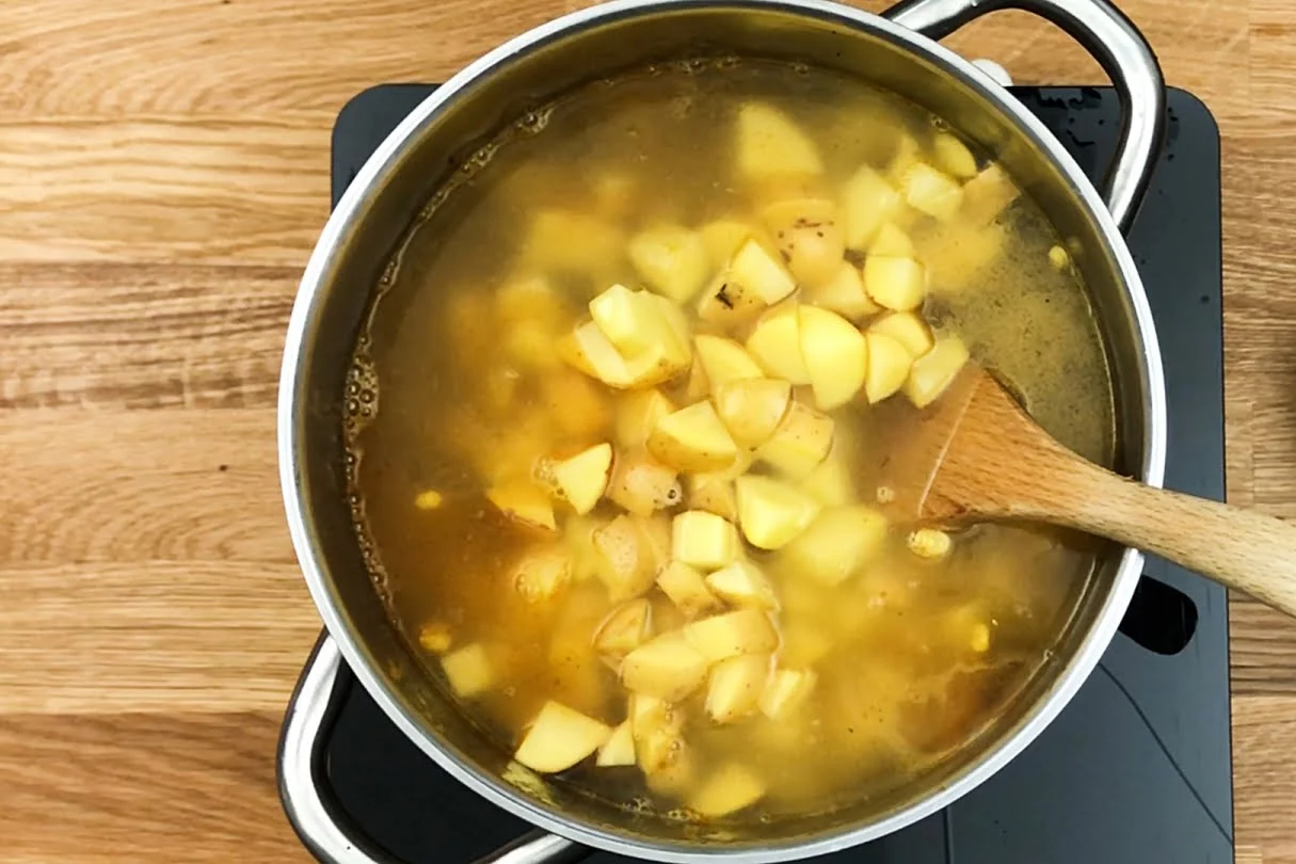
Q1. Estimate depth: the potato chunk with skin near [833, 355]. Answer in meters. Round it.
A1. 0.45 m

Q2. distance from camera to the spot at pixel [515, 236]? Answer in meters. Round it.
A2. 0.46 m

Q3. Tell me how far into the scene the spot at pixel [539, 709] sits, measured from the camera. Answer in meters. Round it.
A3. 0.46 m

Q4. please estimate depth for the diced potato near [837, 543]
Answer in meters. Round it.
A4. 0.46 m

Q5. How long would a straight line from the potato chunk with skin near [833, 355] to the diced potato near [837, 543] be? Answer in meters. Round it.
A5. 0.05 m

